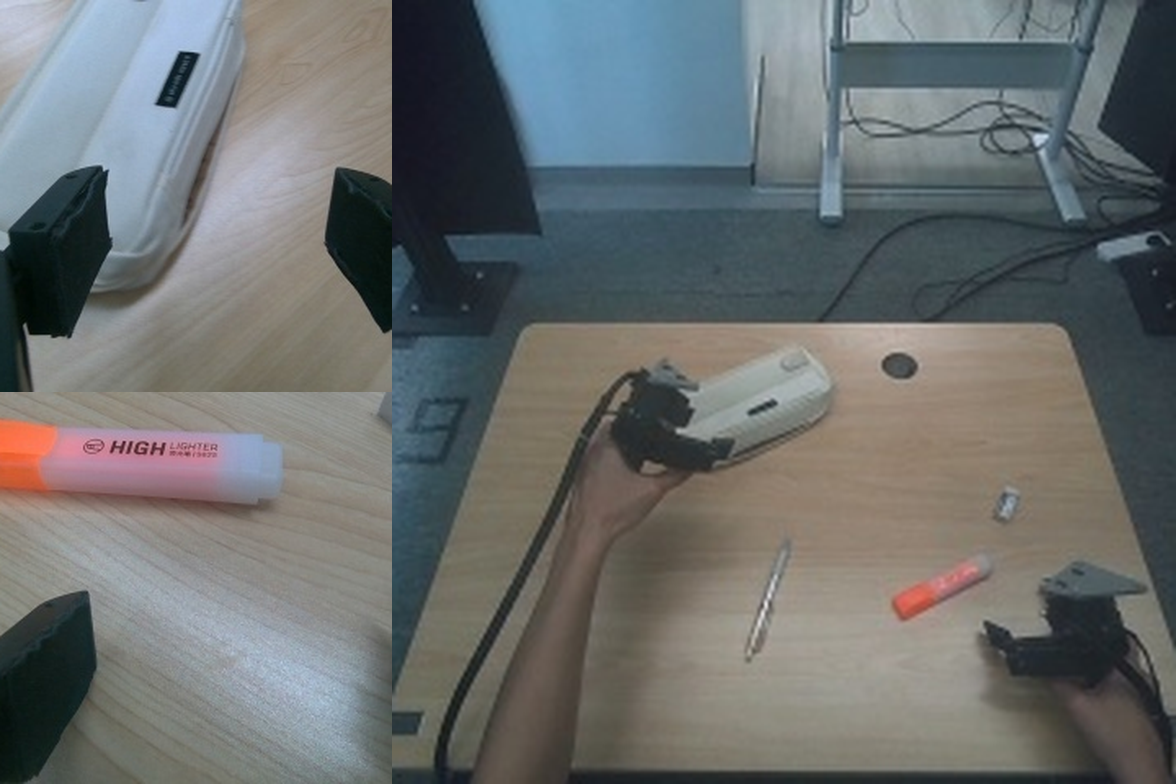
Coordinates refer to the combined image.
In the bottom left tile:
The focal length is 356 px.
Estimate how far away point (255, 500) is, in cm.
12.1
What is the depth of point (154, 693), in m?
0.096
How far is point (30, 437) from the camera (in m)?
0.122
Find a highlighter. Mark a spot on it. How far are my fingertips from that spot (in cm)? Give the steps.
Where the fingertips would meet: at (244, 608), depth: about 11.2 cm
Highlighter: at (108, 458), depth: about 11.9 cm
Forward = object depth - fingertip depth = 11.9 - 11.2 = 0.7 cm
Right of the fingertips: about -4.5 cm
Down from the fingertips: about -5.0 cm
Total distance = sqrt(forward^2 + right^2 + down^2) = sqrt(0.7^2 + (-4.5)^2 + (-5.0)^2) = 6.8 cm
